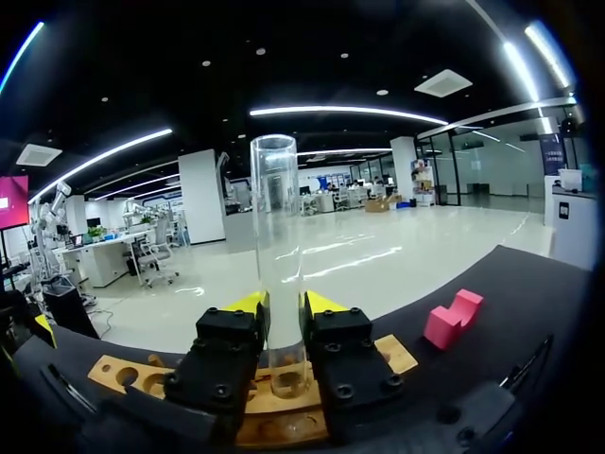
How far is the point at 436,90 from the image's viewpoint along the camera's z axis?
260.6cm

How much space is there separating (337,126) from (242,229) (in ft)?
11.978

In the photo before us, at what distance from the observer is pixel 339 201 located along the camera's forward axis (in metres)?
5.708

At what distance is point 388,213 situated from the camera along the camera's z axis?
5168mm

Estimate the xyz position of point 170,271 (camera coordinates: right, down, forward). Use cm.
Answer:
(-192.4, 83.0, 273.0)

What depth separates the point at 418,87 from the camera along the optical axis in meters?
2.767

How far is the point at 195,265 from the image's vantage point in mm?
3132

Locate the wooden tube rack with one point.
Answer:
[122, 373]

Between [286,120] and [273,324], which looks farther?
[286,120]

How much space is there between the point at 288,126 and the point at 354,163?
2.303 m

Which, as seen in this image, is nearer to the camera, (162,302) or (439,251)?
(162,302)

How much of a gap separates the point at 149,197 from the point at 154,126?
10.191 feet

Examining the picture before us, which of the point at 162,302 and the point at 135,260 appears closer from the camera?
the point at 162,302

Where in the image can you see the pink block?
(452, 319)

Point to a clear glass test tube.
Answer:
(275, 235)

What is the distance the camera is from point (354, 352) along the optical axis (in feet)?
0.199

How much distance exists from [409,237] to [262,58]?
3.793 m

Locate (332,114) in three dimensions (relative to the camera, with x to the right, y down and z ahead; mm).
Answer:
(1015, -2552, 4290)

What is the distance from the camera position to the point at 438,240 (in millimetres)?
2524

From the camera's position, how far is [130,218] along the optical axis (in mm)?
3536
